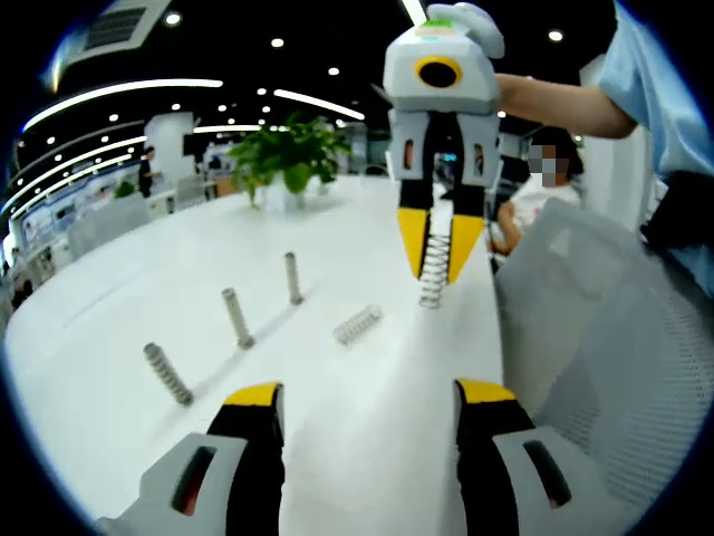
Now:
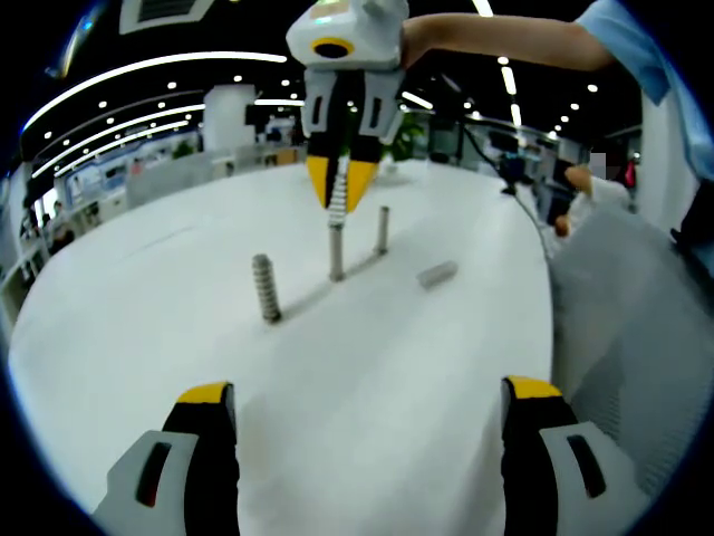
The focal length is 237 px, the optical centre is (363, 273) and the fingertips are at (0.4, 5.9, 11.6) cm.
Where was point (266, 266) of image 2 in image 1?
[158, 355]
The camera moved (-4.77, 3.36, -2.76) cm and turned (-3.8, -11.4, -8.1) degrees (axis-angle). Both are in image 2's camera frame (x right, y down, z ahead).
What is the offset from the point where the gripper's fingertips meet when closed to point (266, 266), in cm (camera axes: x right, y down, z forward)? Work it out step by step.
In image 1: (158, 355)
Lens distortion: too large to triangulate
Estimated depth ≈ 15.8 cm
Right of the camera ≈ -6.9 cm
Down from the camera ≈ -0.5 cm
Offset = (right, down, depth) − fingertips = (-6.9, -0.5, 15.8) − (0.4, 5.9, 11.6) = (-7.3, -6.4, 4.2) cm
Between the fingers? no
